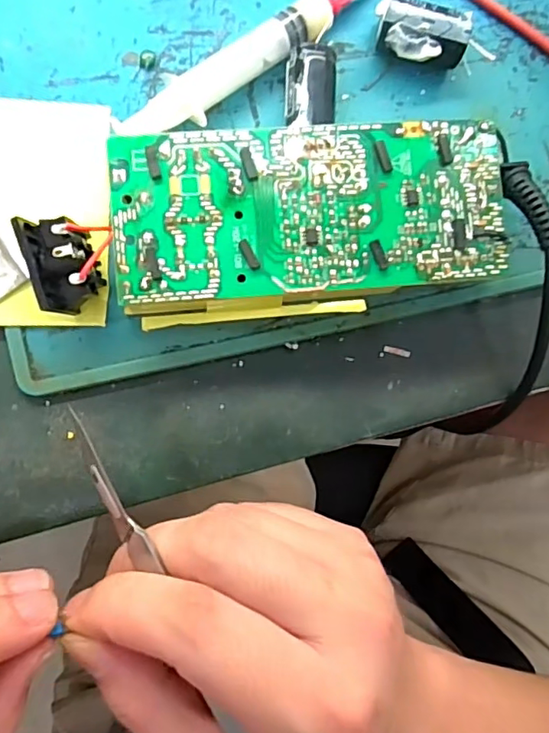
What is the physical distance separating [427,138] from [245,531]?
0.470 ft

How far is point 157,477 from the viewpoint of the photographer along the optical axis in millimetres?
201

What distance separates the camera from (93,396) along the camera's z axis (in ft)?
0.66

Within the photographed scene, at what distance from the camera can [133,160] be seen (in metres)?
0.18

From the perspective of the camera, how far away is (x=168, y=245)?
180 millimetres

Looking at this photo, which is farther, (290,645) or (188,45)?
(188,45)

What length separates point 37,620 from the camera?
0.484ft

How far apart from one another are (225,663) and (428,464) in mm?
447

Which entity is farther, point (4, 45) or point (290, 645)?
point (4, 45)

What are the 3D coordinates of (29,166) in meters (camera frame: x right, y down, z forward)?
(-0.089, -0.072, 0.198)

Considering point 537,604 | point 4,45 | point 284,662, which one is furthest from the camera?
point 537,604

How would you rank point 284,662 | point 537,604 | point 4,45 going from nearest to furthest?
point 284,662 < point 4,45 < point 537,604

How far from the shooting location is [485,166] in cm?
19.0

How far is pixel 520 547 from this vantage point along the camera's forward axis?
46.5 centimetres

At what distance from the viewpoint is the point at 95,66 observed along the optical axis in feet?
0.66

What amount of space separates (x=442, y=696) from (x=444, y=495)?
30.9 centimetres

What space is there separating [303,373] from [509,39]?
0.16 metres

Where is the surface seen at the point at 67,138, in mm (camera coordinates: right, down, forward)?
(-75, -83, 200)

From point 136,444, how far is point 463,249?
0.14m

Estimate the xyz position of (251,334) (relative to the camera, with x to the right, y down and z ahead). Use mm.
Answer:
(-8, -12, 204)

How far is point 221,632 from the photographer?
0.14 metres

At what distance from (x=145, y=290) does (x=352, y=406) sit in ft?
0.29
